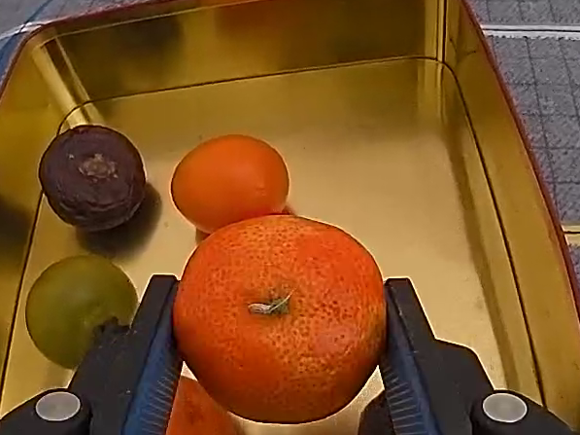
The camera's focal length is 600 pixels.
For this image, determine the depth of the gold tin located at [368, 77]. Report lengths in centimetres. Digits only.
24.6
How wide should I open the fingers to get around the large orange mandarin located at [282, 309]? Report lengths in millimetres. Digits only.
36
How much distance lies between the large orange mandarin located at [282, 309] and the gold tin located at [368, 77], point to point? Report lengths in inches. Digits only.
6.5
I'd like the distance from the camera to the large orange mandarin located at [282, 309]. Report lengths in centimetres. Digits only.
9.4
